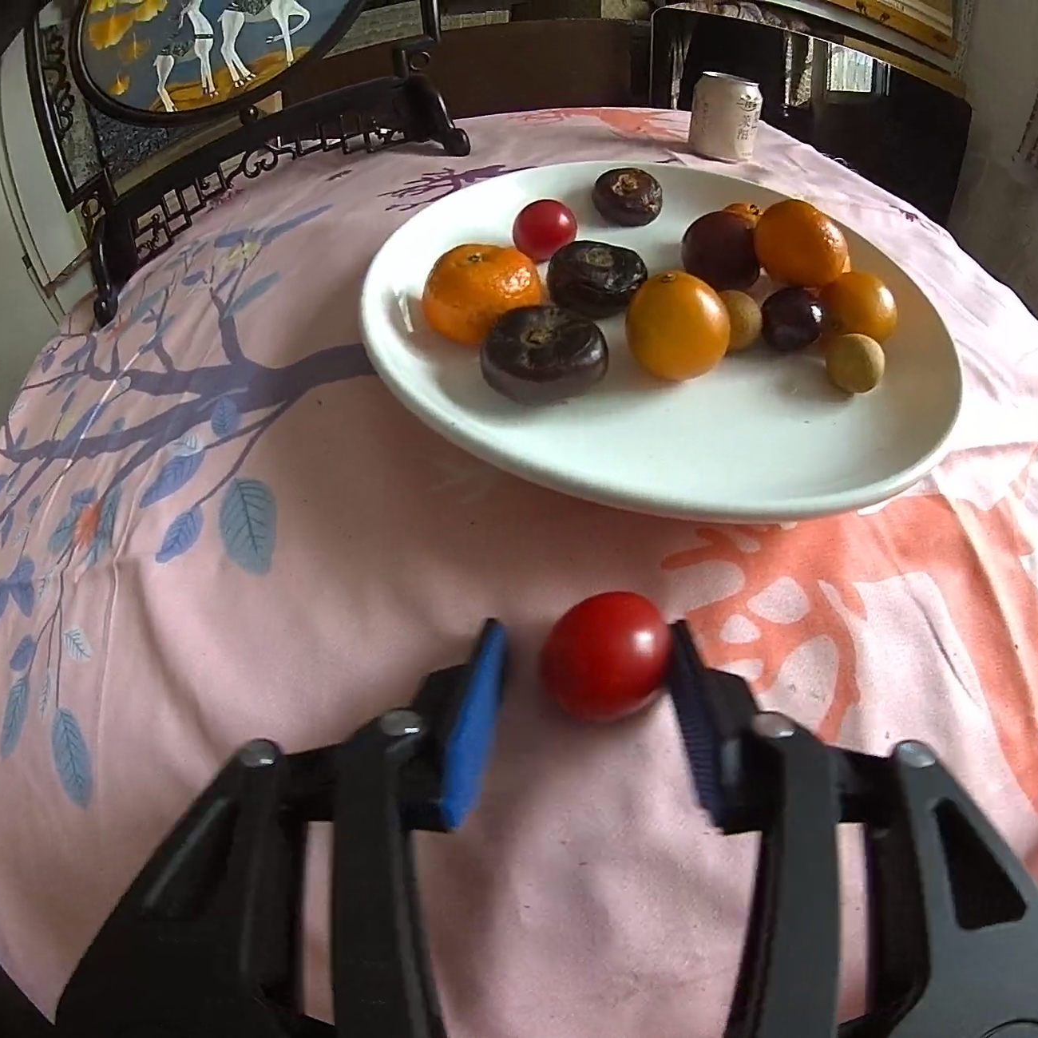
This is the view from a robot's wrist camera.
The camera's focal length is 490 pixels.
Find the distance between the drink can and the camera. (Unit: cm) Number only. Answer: 31.6
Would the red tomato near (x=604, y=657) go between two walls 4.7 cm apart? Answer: yes
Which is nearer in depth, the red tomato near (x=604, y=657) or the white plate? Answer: red tomato
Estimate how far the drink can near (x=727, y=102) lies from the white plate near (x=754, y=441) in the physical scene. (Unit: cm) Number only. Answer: 38.3
